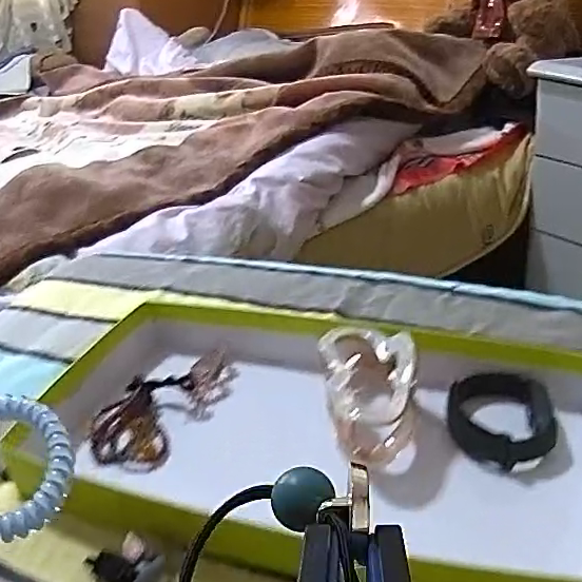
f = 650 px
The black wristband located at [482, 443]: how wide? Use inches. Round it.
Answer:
~2 inches
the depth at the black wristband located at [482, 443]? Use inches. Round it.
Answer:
~12 inches
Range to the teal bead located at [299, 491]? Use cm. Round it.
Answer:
~13 centimeters
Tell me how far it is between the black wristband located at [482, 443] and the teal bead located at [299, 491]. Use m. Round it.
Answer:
~0.19 meters
